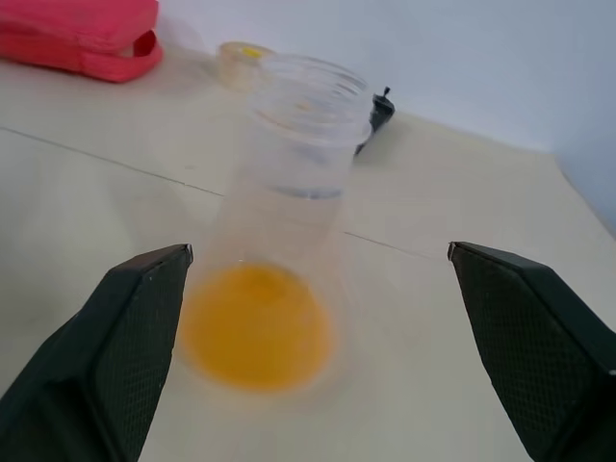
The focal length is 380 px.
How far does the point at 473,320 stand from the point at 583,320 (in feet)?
0.097

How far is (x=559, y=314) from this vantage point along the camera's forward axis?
0.063 metres

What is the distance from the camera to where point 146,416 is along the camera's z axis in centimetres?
7.1

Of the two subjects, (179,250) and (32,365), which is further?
(179,250)

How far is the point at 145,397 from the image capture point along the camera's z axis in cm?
7.0

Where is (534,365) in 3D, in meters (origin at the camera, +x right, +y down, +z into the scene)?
(0.041, 0.024, 0.067)

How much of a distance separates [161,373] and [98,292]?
0.022m

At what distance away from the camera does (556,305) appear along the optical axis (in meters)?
0.065

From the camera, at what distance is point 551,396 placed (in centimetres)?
6.4

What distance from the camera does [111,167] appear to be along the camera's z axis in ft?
1.200

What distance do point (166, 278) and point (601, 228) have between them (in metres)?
0.596

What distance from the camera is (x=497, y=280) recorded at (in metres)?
0.079

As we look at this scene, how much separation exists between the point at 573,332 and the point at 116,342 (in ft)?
0.238

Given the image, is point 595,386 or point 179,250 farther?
point 179,250

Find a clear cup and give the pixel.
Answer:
(288, 154)

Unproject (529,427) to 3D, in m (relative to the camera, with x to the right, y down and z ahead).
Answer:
(0.041, 0.036, 0.068)

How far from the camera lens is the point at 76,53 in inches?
19.07

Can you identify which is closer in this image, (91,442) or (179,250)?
(91,442)
